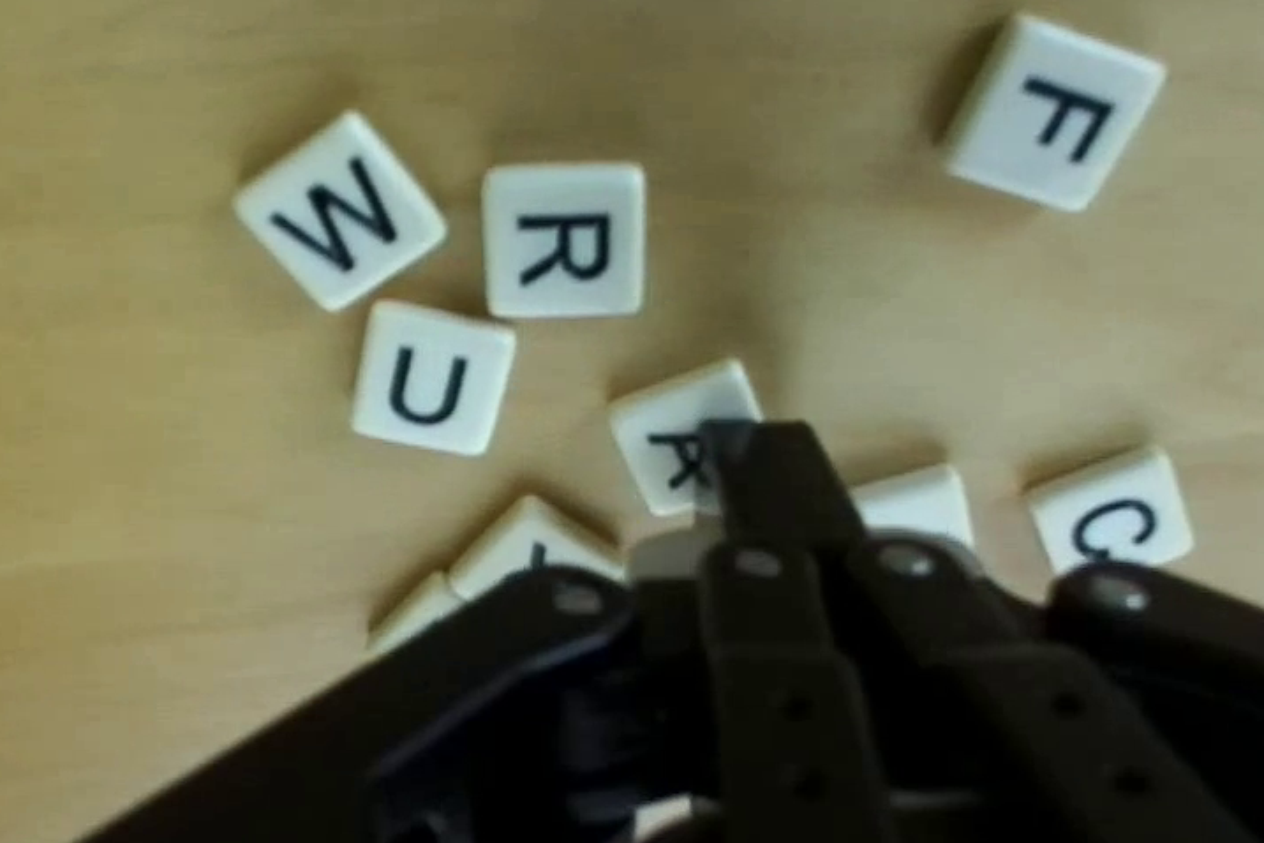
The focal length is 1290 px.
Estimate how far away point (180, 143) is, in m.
0.15
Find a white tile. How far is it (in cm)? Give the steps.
Pixel: (1067, 87)
Edge pixels: (1024, 198), (1082, 33)
Span in the image = sqrt((1082 - 1024)^2 + (198 - 33)^2) = 175 px
Real span ≈ 1.9 cm
Depth = focal length * real span / span in the image = 1290 * 1.9 / 175 = 14.0 cm
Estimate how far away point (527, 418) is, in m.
0.17
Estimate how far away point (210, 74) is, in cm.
14.6
